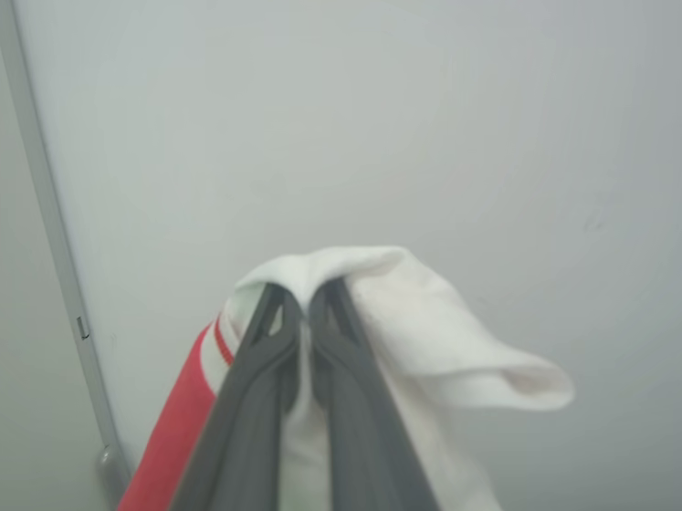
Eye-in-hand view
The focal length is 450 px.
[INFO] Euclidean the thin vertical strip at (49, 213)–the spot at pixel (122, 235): 95 millimeters
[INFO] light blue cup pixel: no light blue cup in view
